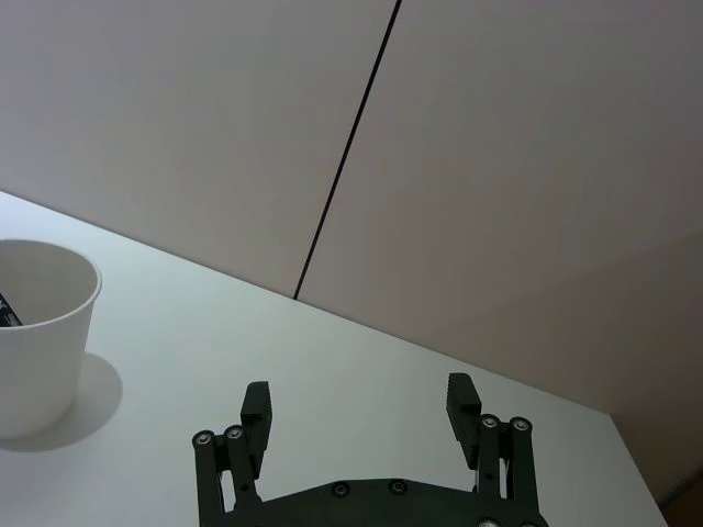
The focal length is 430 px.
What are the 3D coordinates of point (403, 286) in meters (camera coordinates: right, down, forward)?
(0.065, 0.026, 0.507)

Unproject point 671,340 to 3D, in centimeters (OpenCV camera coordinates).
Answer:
(37.3, 8.9, 49.4)

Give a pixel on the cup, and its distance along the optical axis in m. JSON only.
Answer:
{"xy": [38, 331], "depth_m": 0.239}

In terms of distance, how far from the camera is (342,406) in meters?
0.422

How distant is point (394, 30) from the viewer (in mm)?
382

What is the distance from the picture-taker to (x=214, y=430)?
0.352 m

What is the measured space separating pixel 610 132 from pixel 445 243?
7.28 inches

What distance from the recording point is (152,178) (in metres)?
0.479

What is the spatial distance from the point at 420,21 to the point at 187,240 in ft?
1.125

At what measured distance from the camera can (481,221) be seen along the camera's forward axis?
1.495ft

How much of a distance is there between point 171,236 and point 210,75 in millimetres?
193

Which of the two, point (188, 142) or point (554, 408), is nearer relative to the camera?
point (188, 142)

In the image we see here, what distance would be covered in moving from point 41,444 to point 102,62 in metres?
0.350

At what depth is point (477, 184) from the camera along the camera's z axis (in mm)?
437

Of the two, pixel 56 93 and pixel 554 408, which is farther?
pixel 554 408

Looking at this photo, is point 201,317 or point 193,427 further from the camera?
point 201,317

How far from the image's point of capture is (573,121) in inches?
15.60

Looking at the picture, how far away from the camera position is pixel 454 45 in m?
0.381
